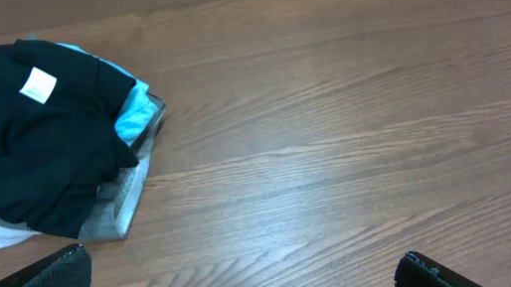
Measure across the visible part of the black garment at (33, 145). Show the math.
Physical size ≈ 20.7 cm
Endpoints: (22, 221), (49, 43)
Apparent size = √((49 − 22)² + (221 − 43)²) = 180 px
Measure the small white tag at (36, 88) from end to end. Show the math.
Physical size ≈ 3.2 cm
Endpoints: (32, 98), (45, 73)
Apparent size = √((45 − 32)² + (98 − 73)²) = 28 px
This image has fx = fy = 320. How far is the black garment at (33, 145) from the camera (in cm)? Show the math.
Distance = focal length × physical size / apparent size = 320 × 20.7 / 180 = 36.8 cm
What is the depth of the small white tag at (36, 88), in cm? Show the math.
Distance = focal length × physical size / apparent size = 320 × 3.2 / 28 = 36.6 cm
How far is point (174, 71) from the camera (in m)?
0.629
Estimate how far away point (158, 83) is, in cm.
61.7
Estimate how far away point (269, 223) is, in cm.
52.4
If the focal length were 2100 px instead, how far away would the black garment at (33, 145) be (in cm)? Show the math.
Distance = focal length × physical size / apparent size = 2100 × 20.7 / 180 = 241.5 cm
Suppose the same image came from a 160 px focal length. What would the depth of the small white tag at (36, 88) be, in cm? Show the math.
Distance = focal length × physical size / apparent size = 160 × 3.2 / 28 = 18.3 cm
